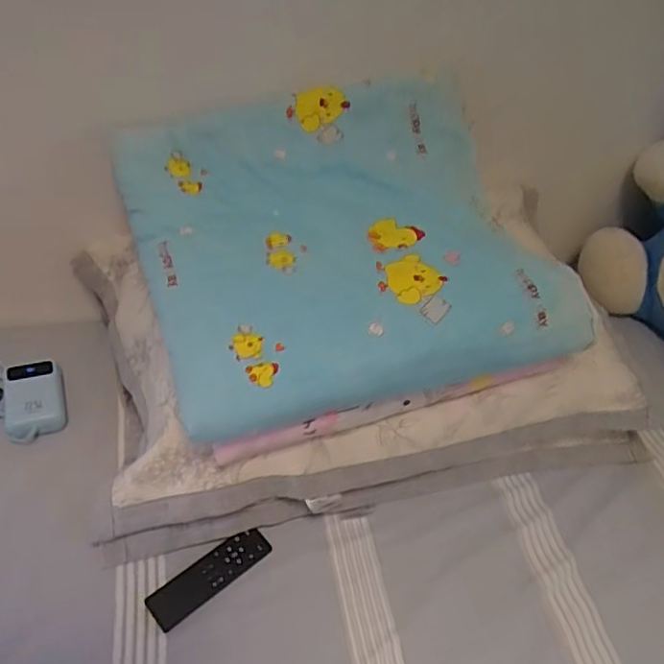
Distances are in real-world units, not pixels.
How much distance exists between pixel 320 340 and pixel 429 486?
29.3cm

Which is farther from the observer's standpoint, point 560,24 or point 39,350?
point 39,350

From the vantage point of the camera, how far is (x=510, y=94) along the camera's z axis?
0.717 meters

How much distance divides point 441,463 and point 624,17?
565 mm

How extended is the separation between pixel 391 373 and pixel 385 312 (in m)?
0.065

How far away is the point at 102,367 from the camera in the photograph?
0.883 m

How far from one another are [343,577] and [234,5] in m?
0.562

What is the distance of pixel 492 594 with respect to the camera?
0.664m

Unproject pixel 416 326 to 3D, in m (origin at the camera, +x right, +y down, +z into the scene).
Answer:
(0.085, -0.005, 0.596)

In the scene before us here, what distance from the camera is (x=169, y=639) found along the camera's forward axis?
60.7 cm

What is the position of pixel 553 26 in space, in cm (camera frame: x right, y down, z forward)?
(24.2, -33.4, 65.3)

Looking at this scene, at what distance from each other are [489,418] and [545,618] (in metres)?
0.223

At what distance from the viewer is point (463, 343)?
60.3cm

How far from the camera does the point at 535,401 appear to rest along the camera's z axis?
71.7 centimetres

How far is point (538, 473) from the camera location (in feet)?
2.630

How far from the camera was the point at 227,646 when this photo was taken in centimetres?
60.1

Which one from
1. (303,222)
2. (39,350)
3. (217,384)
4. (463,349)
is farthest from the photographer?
(39,350)

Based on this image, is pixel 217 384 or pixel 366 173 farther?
pixel 366 173

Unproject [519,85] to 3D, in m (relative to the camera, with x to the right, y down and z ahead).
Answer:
(0.223, -0.293, 0.710)

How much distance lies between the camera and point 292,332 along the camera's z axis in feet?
1.897

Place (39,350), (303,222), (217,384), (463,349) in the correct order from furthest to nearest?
(39,350)
(303,222)
(463,349)
(217,384)

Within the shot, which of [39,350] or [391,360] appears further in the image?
[39,350]

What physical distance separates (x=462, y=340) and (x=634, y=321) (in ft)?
1.684
